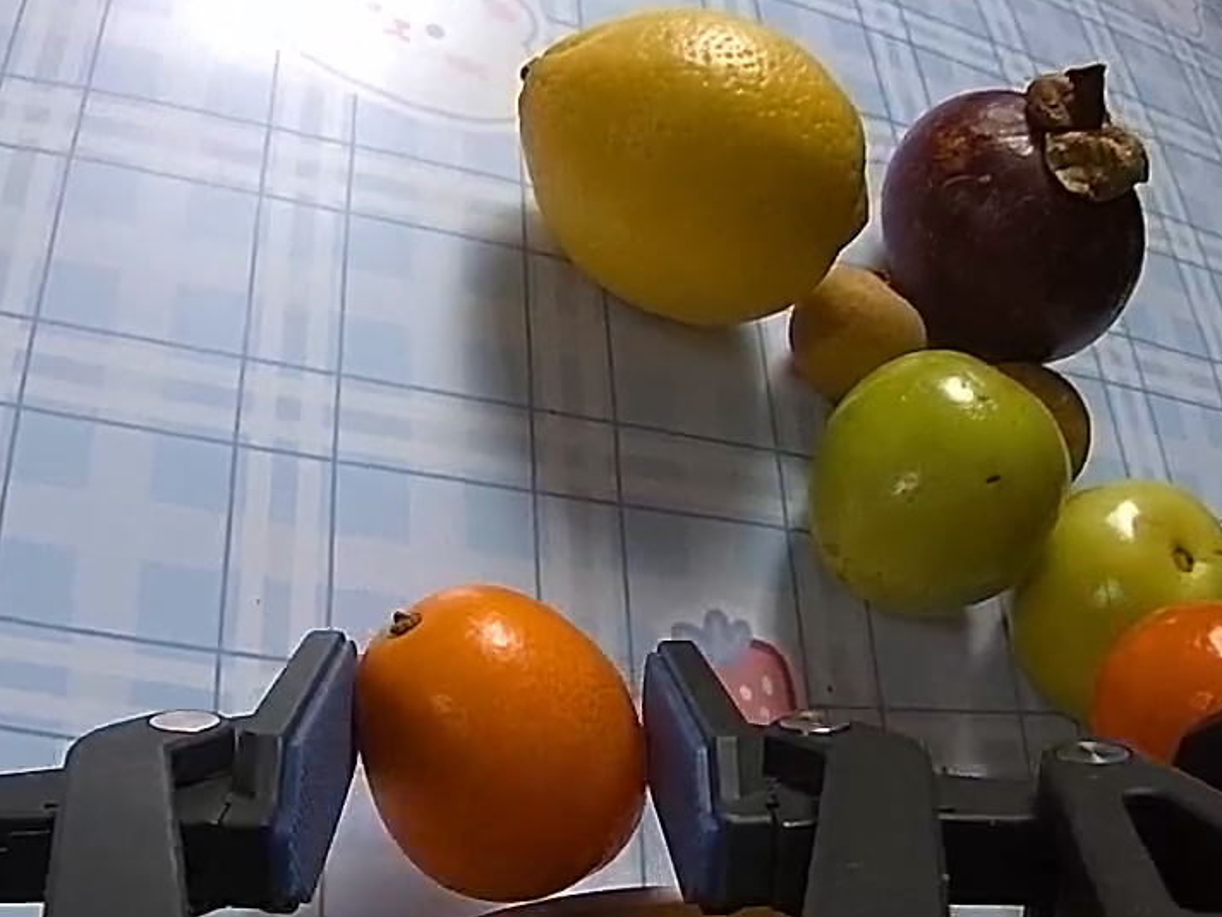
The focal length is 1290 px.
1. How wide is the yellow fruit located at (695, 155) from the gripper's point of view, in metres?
Best guess: 0.057 metres.
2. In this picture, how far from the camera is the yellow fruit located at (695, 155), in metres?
It's roughly 0.206 metres from the lens.
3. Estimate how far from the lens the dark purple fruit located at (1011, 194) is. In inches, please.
9.3 inches.
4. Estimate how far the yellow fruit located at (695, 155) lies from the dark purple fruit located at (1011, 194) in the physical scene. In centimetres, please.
I get 7.5 centimetres.
